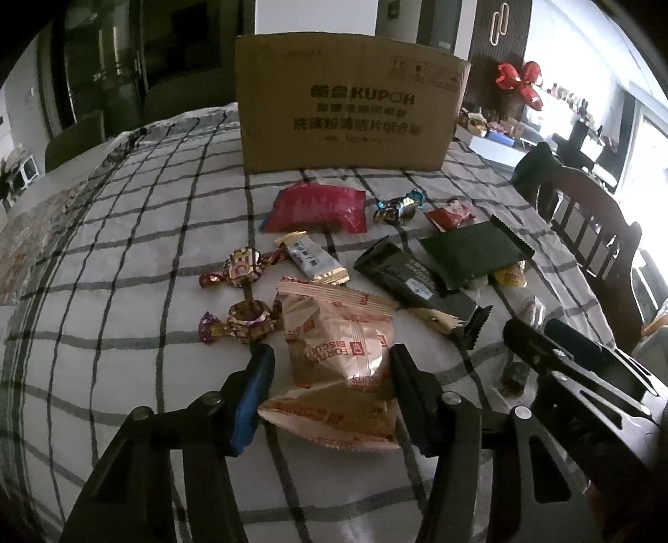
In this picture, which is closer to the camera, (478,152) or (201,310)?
(201,310)

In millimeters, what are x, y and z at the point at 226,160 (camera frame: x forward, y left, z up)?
(271, 129, 152)

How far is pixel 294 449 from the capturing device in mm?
102

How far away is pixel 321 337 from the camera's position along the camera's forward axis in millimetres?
105

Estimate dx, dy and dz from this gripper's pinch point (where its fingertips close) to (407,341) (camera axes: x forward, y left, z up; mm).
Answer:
(10, -44, 2)

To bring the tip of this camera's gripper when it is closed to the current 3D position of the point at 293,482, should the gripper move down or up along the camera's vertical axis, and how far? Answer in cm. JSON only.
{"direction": "down", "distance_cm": 5.7}

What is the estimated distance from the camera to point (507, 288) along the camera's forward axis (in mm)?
169

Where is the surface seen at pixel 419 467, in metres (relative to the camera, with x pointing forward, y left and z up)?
(0.096, -0.043, -0.089)

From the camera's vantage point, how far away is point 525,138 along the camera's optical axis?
183.6cm

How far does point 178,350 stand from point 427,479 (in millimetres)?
151

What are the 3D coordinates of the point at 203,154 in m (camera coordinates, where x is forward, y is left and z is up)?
(0.288, 0.174, 0.176)

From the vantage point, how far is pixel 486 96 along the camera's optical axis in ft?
5.325

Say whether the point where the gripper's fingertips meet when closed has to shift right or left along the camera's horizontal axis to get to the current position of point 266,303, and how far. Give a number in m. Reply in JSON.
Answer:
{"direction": "left", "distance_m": 0.038}

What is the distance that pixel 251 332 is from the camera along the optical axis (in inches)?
5.08

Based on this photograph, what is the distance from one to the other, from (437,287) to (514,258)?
0.073m

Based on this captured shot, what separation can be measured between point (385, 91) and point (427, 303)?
198mm

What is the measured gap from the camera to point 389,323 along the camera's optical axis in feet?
0.394

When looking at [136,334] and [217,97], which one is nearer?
[136,334]

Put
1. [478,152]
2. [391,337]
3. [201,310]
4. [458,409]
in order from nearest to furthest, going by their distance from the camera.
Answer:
[458,409], [391,337], [201,310], [478,152]

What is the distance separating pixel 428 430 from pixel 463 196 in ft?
0.844

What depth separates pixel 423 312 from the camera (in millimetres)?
146

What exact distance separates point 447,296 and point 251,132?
22.0 centimetres

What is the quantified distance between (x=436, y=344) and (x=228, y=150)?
33.1cm

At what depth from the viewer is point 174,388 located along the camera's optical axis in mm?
113

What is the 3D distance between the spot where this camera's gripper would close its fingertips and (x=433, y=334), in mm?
64

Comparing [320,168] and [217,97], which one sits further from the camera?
[217,97]

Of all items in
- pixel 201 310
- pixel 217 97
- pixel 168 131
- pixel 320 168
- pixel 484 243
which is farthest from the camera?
pixel 217 97
